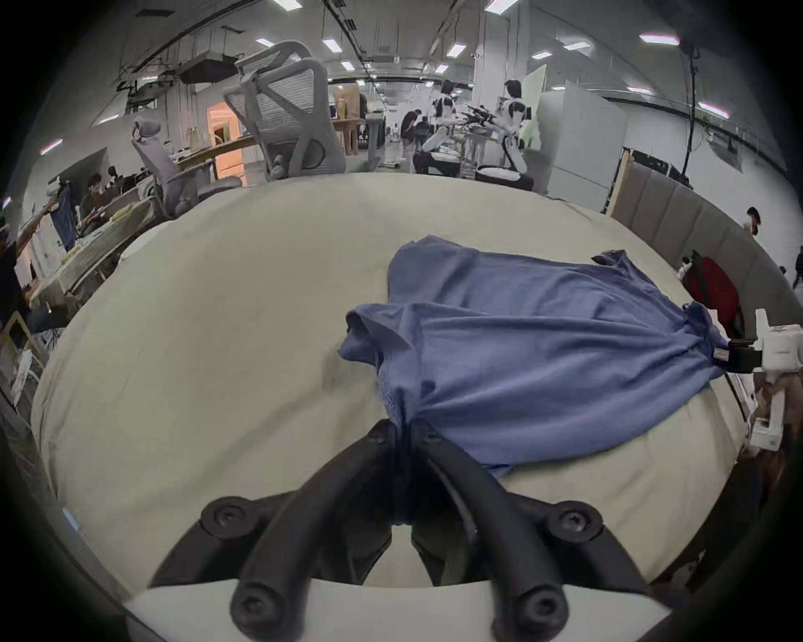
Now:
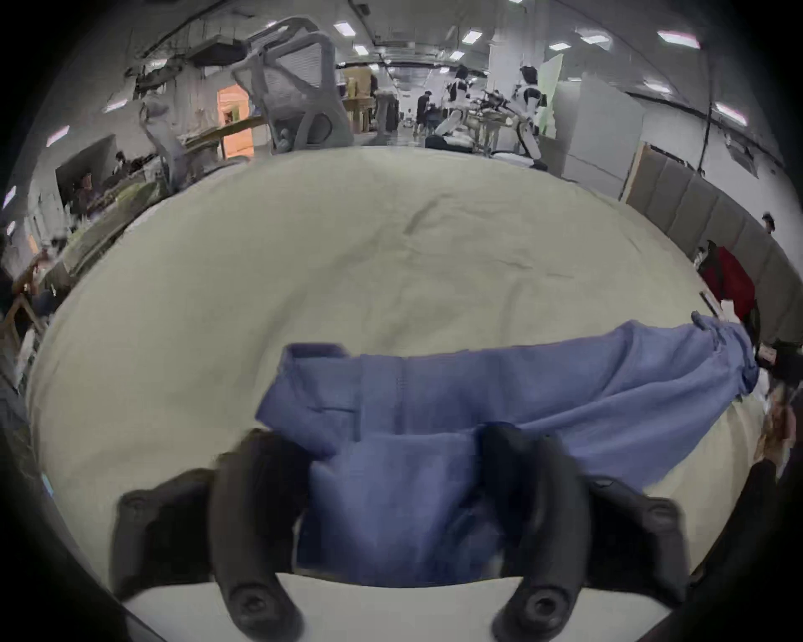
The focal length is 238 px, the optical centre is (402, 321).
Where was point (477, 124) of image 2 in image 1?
[463, 138]
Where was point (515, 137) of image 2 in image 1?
[500, 151]
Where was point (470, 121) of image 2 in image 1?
[457, 136]
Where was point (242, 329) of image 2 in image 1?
[278, 379]
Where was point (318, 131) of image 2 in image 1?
[311, 158]
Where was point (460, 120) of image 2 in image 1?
[446, 135]
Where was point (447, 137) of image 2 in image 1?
[434, 153]
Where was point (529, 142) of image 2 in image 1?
[514, 156]
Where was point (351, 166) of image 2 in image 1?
[348, 199]
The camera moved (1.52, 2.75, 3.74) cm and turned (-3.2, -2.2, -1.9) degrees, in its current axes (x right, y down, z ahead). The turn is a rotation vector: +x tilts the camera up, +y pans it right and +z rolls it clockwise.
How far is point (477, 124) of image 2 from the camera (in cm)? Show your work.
Same point in image 1: (463, 138)
Lens distortion: too large to triangulate
Depth ≈ 267.3 cm
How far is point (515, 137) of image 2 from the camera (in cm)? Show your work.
Same point in image 1: (500, 151)
Lens distortion: too large to triangulate
Depth ≈ 234.9 cm
